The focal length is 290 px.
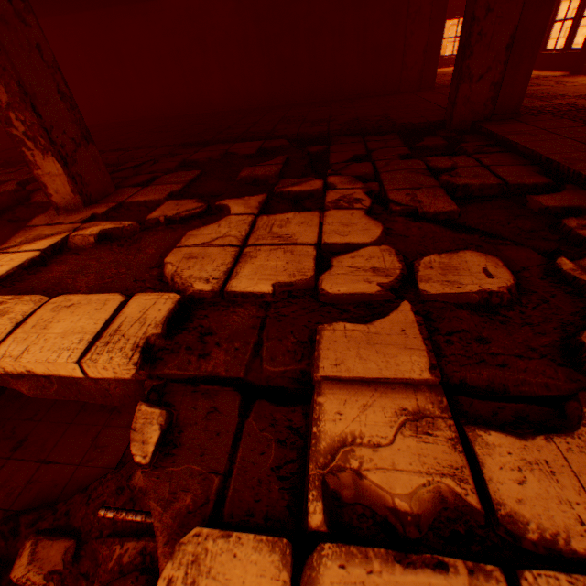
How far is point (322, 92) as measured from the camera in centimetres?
872

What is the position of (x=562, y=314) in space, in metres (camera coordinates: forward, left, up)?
(1.47, -1.36, -0.11)

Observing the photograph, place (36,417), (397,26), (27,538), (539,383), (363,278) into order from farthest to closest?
(397,26) → (36,417) → (27,538) → (363,278) → (539,383)

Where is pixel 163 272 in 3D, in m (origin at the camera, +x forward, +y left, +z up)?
(2.19, 0.97, 0.15)

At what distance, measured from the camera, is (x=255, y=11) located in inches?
306

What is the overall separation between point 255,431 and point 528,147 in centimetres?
411

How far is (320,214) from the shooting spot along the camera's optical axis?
8.11 ft

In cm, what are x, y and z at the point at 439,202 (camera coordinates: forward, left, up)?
(255, -128, 79)

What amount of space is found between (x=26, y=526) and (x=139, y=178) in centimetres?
428

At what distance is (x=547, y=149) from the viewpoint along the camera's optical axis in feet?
10.4

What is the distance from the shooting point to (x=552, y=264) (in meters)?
1.70

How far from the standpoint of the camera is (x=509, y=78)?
4234mm

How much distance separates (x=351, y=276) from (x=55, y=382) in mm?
1727

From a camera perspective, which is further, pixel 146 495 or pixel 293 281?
pixel 146 495

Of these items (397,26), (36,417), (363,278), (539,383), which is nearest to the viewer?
(539,383)

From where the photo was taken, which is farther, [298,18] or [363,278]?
[298,18]

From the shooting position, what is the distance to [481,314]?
5.11ft

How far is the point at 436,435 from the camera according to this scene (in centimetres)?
105

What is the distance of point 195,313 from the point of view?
176 cm

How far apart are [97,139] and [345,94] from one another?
6.85 metres

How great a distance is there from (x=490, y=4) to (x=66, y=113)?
5.29 m

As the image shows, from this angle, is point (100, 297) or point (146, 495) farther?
point (146, 495)

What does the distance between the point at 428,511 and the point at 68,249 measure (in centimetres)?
312
